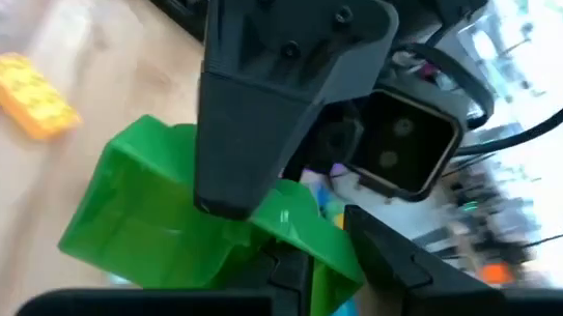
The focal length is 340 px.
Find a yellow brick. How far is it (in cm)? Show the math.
Position in the image: (7, 77)
Endpoints: (8, 112), (43, 77)
Apparent size = √((43 − 8)² + (112 − 77)²) = 49 px
Physical size ≈ 3.7 cm
Depth = focal length × physical size / apparent size = 340 × 3.7 / 49 = 25.7 cm
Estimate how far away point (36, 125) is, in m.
0.255
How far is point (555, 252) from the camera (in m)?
3.080
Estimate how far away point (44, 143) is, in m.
0.269
